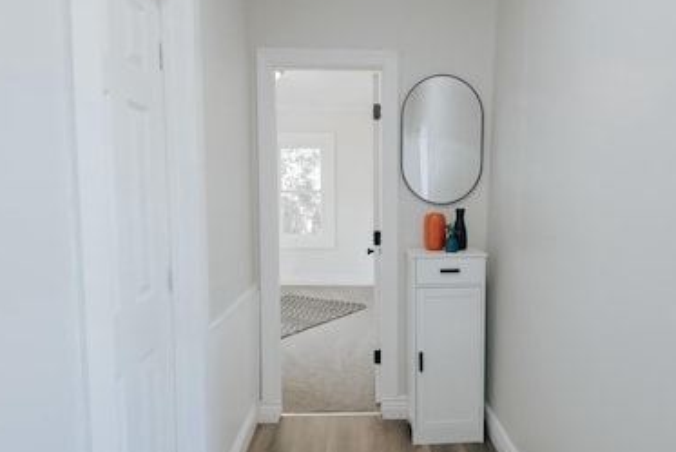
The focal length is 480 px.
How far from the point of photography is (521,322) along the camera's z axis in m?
2.22

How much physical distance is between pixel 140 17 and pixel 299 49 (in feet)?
4.27

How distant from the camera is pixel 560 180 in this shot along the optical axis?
1.80 m

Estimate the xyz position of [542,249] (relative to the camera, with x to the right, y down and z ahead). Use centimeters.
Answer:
(88, 10, 198)

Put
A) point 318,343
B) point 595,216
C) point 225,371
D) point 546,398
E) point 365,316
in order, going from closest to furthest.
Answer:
point 595,216, point 546,398, point 225,371, point 318,343, point 365,316

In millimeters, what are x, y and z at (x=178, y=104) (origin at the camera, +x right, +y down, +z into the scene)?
(-565, -436, 1830)

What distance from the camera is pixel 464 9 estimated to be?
2.84m

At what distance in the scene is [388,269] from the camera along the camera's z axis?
2.94m

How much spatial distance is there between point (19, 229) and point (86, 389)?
379mm

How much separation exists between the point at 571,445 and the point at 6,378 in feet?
5.60

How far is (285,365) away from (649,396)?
312 centimetres

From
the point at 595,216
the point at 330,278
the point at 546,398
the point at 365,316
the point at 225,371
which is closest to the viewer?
the point at 595,216

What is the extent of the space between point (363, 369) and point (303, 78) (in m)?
3.35

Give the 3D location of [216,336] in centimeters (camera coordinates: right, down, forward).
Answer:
(-51, 48, 212)

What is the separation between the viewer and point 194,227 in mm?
1870

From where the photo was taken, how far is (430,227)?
2760mm

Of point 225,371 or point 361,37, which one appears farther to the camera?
point 361,37

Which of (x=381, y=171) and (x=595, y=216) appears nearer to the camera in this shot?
(x=595, y=216)

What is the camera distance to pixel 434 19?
2.85 m

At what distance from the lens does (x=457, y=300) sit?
2589 millimetres

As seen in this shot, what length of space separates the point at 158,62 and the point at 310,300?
4869mm

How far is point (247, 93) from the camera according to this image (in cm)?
281

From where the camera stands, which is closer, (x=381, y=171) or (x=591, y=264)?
(x=591, y=264)
